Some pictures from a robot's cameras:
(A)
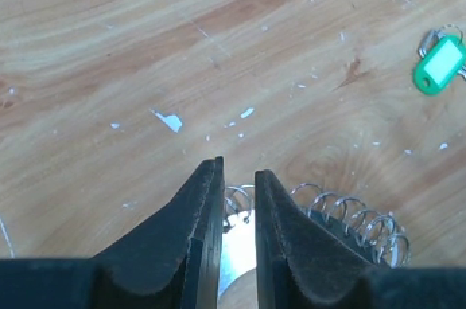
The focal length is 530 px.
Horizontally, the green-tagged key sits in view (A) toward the right.
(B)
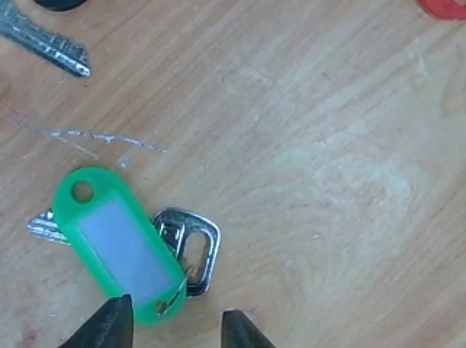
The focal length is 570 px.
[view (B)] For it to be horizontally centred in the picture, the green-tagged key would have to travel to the right.
